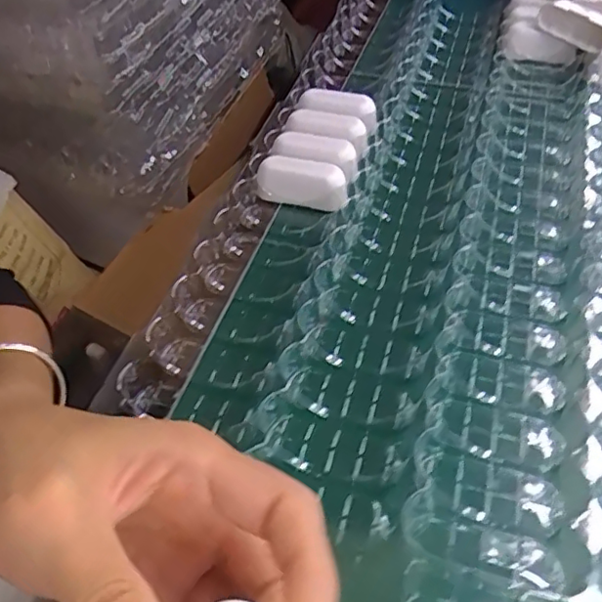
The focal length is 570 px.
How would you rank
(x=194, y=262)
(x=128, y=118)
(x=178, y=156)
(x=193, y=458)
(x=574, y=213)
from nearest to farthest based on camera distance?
1. (x=193, y=458)
2. (x=194, y=262)
3. (x=574, y=213)
4. (x=128, y=118)
5. (x=178, y=156)

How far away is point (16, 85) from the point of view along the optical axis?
2.623 feet

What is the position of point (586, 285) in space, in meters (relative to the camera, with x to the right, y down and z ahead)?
(0.172, -0.009, 0.343)

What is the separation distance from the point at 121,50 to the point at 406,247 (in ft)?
1.79

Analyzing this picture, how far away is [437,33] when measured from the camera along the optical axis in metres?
0.56

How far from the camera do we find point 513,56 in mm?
524

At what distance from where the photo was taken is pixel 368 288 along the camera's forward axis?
1.151 ft

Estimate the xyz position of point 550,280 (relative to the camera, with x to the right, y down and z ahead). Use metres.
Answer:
(0.156, -0.013, 0.356)

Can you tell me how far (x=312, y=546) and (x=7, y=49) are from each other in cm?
83.2

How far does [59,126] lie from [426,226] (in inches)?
28.43

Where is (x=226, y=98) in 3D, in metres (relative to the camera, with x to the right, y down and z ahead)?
(-0.136, -0.369, 1.036)

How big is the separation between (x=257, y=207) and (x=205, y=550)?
0.27m

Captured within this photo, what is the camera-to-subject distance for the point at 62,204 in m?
1.02

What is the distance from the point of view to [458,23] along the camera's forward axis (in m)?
0.58

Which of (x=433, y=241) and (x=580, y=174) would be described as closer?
(x=433, y=241)

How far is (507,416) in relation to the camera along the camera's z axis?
29.4 centimetres

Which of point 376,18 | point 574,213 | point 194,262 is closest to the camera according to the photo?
point 194,262

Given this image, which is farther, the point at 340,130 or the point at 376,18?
the point at 376,18

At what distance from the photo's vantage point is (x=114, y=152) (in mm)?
900

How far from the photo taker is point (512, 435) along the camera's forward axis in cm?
28.8

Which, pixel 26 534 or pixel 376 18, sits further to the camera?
pixel 376 18

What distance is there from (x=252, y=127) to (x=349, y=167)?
1060 mm
